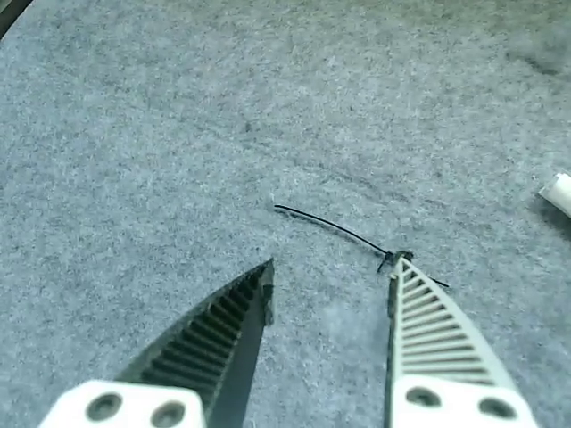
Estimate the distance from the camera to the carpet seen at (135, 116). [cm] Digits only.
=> 30.5
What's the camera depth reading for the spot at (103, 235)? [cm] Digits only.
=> 27.5
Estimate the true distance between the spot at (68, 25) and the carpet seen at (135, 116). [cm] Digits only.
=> 13.2
